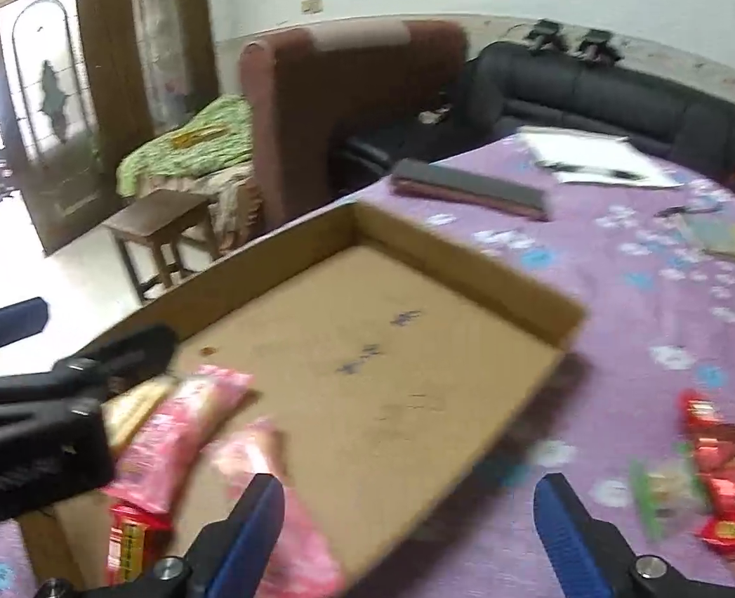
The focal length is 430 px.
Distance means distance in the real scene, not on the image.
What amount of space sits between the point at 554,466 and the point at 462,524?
0.057 meters

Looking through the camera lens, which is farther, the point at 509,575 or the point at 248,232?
the point at 248,232

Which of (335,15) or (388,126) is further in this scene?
(335,15)

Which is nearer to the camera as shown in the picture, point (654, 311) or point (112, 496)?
point (112, 496)

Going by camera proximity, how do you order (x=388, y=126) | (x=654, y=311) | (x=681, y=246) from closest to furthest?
(x=654, y=311)
(x=681, y=246)
(x=388, y=126)

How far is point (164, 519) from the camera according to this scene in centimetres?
16.7

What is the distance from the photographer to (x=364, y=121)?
4.699 feet

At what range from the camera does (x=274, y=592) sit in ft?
0.457

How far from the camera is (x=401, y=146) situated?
131.0 cm

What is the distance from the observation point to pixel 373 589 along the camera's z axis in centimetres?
14.7

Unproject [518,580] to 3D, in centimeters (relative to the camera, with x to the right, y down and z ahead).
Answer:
(6.1, 11.5, 14.3)

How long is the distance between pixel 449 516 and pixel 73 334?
6.435 feet

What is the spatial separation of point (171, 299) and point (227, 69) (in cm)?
327.6

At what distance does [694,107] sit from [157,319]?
1.522 meters

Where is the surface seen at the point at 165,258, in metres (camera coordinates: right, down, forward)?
(-0.605, -0.136, 1.194)

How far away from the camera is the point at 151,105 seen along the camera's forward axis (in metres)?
2.609

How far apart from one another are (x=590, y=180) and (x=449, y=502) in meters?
0.446

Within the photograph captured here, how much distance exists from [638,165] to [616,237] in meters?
0.252

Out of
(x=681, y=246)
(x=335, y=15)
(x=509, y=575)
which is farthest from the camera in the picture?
(x=335, y=15)

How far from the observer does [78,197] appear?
2.431 metres

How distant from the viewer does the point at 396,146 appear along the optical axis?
1.308 metres

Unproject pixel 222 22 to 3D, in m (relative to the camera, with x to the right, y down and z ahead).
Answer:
(-1.134, -2.133, 2.661)

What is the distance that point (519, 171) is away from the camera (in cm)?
48.9
